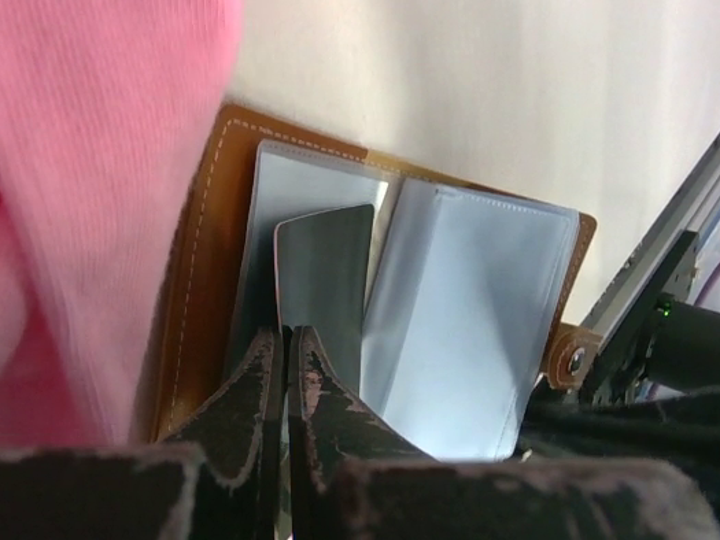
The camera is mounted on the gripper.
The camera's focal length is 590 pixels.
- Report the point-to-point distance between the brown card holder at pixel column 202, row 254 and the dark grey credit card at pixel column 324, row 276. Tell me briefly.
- It comes to 38 millimeters.
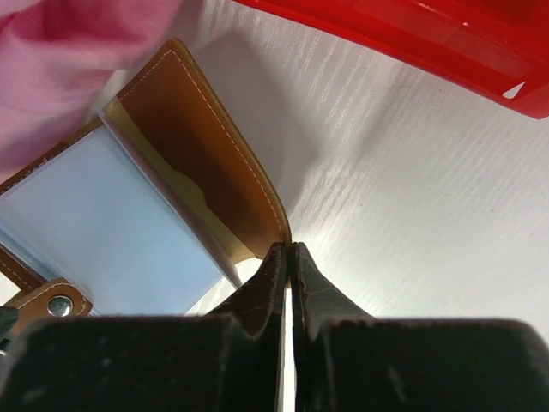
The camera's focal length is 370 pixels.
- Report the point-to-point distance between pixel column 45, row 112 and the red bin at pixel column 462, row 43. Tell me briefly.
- It comes to 161 millimeters.
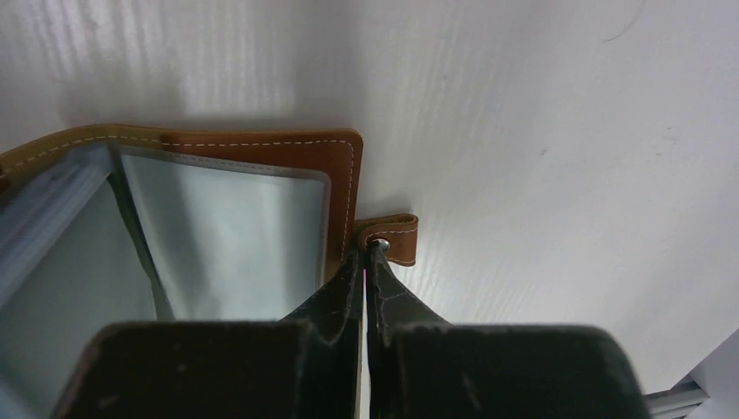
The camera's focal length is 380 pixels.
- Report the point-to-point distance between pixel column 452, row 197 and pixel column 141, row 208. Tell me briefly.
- It comes to 109 millimeters.
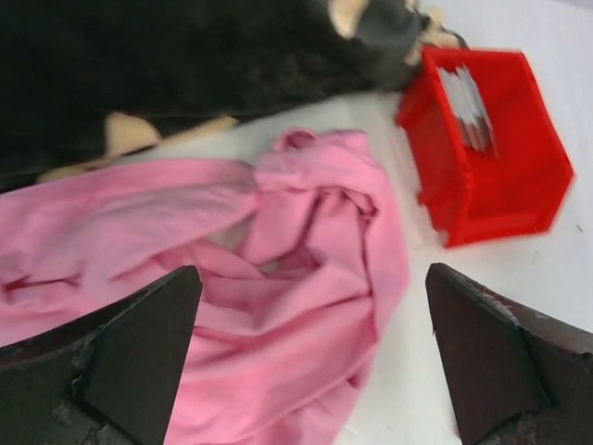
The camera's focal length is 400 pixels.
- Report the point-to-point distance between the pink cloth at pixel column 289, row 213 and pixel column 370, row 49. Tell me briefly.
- It comes to 151 millimeters.
